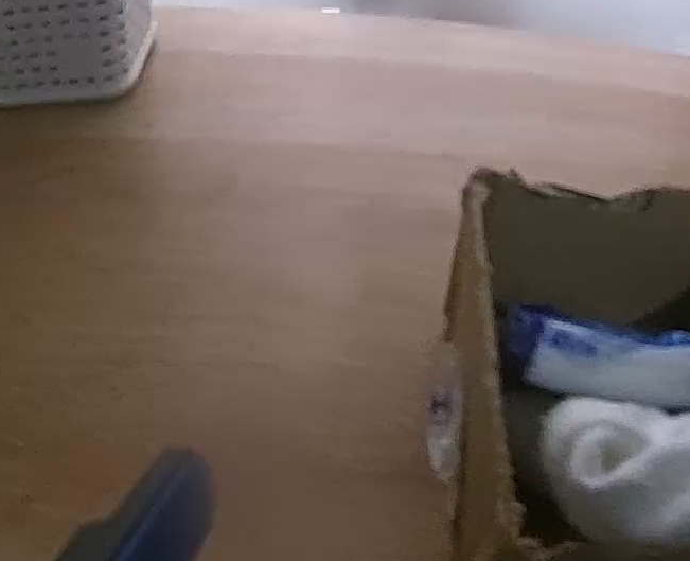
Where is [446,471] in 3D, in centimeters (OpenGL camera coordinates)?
(2.9, -5.7, -18.7)

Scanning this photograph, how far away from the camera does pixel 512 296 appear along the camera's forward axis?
0.749ft

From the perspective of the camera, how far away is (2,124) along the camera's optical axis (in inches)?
12.95

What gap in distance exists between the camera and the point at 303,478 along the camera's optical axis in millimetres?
202

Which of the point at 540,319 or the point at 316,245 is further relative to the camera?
the point at 316,245

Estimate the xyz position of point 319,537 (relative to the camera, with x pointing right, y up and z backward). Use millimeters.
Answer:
(-10, -78, -188)

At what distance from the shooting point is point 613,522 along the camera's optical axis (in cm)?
11.9

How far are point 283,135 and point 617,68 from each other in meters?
0.248

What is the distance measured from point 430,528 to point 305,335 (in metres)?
0.086

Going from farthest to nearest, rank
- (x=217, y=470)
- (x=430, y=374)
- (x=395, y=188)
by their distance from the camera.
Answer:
(x=395, y=188) → (x=430, y=374) → (x=217, y=470)

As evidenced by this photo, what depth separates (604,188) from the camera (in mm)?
312

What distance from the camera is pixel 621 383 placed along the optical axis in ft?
0.499

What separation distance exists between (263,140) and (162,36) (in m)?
0.146

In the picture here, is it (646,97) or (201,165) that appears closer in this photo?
(201,165)

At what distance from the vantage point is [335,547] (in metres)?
0.186

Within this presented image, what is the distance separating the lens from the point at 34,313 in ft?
0.795

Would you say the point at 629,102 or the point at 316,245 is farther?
the point at 629,102

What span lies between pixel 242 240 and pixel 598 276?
0.476ft

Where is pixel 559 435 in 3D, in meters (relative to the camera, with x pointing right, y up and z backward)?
(0.045, -0.033, -0.130)

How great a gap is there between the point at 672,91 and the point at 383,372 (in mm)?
315

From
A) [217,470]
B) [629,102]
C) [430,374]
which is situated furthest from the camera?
[629,102]

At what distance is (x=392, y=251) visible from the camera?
0.273 meters

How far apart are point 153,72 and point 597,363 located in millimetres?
315
